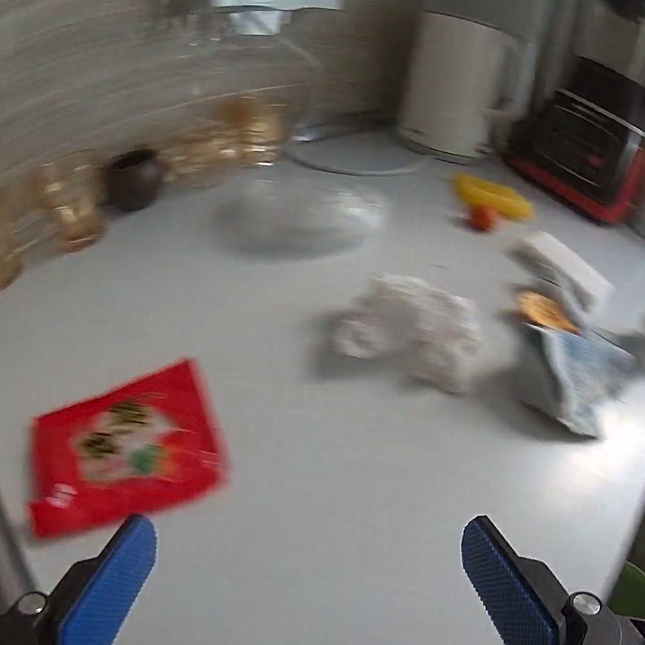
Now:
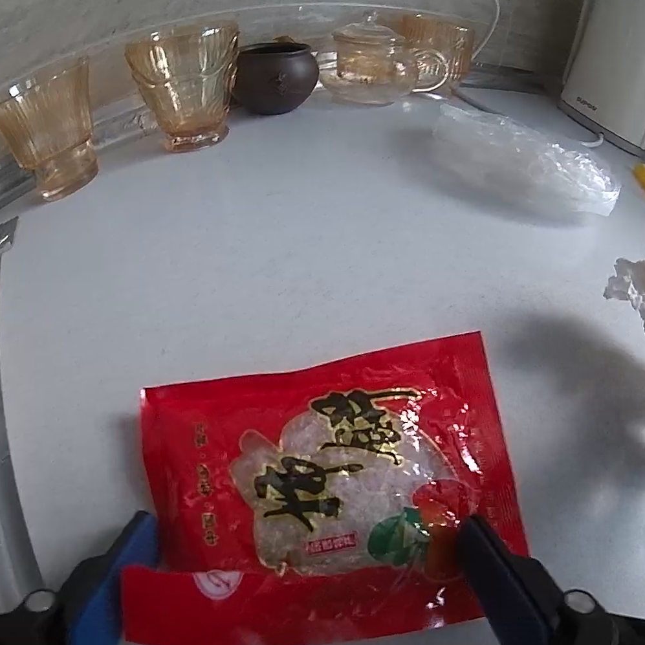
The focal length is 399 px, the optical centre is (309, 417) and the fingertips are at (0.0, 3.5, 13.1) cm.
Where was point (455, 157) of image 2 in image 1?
[251, 222]
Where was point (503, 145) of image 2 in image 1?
[281, 205]
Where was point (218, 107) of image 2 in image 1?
[94, 216]
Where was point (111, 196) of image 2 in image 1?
[30, 289]
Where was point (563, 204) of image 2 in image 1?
[332, 237]
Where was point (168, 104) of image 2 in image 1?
[61, 219]
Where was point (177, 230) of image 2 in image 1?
[70, 310]
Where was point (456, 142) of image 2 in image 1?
[250, 210]
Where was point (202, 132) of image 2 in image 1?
[87, 235]
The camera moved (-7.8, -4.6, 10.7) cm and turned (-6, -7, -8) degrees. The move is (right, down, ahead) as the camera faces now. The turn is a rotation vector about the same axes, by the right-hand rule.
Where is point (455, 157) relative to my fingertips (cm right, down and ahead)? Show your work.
Same point in image 1: (251, 222)
Lens distortion: too large to triangulate
Depth by eye ≈ 20.3 cm
Right of the camera ≈ 9.4 cm
Down from the camera ≈ -16.6 cm
From the fingertips = (right, down, depth) - fingertips = (9.4, -16.6, 20.3) - (0.0, 3.5, 13.1) = (9.4, -20.1, 7.2) cm
Between the fingers? no
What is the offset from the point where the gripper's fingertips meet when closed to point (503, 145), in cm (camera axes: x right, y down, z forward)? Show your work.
Same point in image 1: (281, 205)
Lens distortion: too large to triangulate
Depth by eye ≈ 17.9 cm
Right of the camera ≈ 11.8 cm
Down from the camera ≈ -16.5 cm
From the fingertips = (right, down, depth) - fingertips = (11.8, -16.5, 17.9) - (0.0, 3.5, 13.1) = (11.8, -20.0, 4.8) cm
Between the fingers? no
